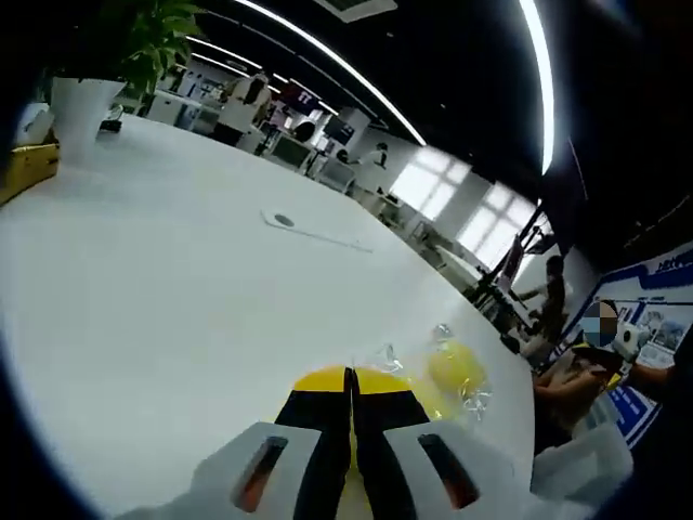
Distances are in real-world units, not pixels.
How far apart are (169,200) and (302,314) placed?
234 mm

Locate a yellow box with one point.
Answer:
(27,168)

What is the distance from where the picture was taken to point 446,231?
4756mm

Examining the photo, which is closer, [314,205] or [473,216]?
[314,205]

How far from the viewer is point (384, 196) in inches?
192.06

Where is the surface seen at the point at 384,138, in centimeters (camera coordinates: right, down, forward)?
(100.9, -362.1, 606.4)

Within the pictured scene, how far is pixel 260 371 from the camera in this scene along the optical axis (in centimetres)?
14.1

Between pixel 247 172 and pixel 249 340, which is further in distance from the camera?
pixel 247 172

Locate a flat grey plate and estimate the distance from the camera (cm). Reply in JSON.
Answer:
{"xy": [314, 230], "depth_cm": 45.6}

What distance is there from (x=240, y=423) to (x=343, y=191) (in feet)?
10.88

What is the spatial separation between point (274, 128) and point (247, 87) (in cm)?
89.1

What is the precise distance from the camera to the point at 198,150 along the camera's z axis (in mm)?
462

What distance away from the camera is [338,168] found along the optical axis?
2.99m

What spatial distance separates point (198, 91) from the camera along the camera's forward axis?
2.90 m

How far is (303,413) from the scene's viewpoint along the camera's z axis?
0.06 m

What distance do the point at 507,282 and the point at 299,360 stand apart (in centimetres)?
106.3

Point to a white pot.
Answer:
[81, 108]

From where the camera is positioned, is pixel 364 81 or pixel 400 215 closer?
pixel 364 81

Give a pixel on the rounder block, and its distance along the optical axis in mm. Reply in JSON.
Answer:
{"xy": [456, 368], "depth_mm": 231}

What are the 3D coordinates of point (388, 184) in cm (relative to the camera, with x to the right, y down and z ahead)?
(98.9, -200.8, 580.6)

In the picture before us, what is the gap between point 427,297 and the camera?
1.694ft
